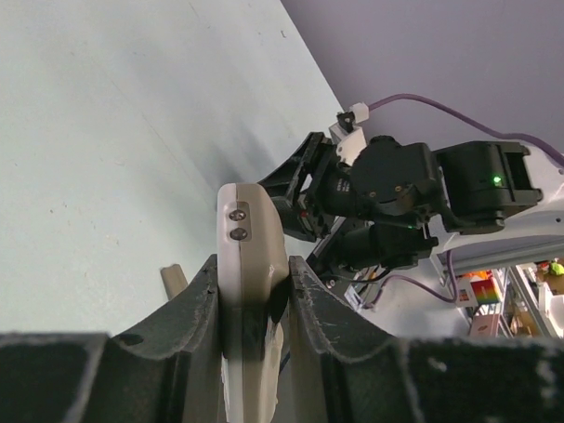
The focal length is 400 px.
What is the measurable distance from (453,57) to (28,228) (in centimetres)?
71.3

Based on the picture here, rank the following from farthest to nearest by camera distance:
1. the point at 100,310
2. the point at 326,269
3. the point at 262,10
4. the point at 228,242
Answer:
the point at 262,10 > the point at 326,269 > the point at 100,310 > the point at 228,242

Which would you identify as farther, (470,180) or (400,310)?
(400,310)

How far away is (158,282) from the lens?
410mm

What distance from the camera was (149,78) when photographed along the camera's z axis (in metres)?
0.479

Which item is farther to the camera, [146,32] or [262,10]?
[262,10]

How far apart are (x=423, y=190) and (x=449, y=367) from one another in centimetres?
36.6

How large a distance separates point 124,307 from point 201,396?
13.17 inches

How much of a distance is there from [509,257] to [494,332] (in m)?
0.184

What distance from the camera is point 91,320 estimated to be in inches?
13.85

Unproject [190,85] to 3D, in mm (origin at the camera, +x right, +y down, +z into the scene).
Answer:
(-122, -167, 523)

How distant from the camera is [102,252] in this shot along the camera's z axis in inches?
14.82

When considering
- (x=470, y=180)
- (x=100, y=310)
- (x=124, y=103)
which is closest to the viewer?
(x=100, y=310)

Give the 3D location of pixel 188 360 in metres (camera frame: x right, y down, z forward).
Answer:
(-0.015, 0.024, 0.063)

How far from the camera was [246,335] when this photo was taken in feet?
0.376

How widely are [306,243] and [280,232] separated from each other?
0.482m

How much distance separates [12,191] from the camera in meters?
0.335

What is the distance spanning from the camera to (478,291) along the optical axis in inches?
34.43

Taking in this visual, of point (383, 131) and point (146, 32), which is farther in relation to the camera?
point (383, 131)

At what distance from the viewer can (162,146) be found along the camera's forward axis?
464mm

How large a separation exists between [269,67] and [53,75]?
0.361 metres

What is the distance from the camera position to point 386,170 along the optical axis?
1.245 ft

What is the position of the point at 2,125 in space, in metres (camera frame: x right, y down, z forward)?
(-0.250, -0.077, 0.344)
